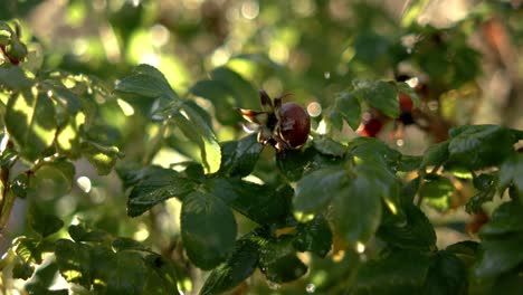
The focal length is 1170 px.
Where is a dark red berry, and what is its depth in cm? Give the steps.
Location: (293, 124)
Endpoints: (289, 103), (297, 146)
Span in the image = √((297 - 289)² + (146 - 103)²) = 44 px
Real span ≈ 2.1 cm
Distance from the camera = focal length · real span / span in the image = 1170 · 2.1 / 44 = 55.8 cm
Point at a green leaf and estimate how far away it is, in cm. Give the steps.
Location: (253, 199)
Endpoints: (206, 184), (289, 210)
Span in the image = √((289 - 206)² + (210 - 184)²) = 87 px
Real span ≈ 4.1 cm
Distance from the camera = focal length · real span / span in the image = 1170 · 4.1 / 87 = 55.1 cm
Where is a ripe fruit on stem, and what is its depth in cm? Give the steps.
Location: (279, 122)
Endpoints: (237, 108), (307, 136)
Span in the image = √((307 - 237)² + (136 - 108)²) = 75 px
Real span ≈ 3.7 cm
Distance from the camera = focal length · real span / span in the image = 1170 · 3.7 / 75 = 57.7 cm
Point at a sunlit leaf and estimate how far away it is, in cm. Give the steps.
Location: (31, 123)
Endpoints: (26, 91), (36, 159)
Span in the image = √((36 - 26)² + (159 - 91)²) = 69 px
Real span ≈ 2.9 cm
Distance from the camera = focal length · real span / span in the image = 1170 · 2.9 / 69 = 49.2 cm
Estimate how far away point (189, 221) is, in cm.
51.3
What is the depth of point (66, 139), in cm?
49.8
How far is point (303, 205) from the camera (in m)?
0.478
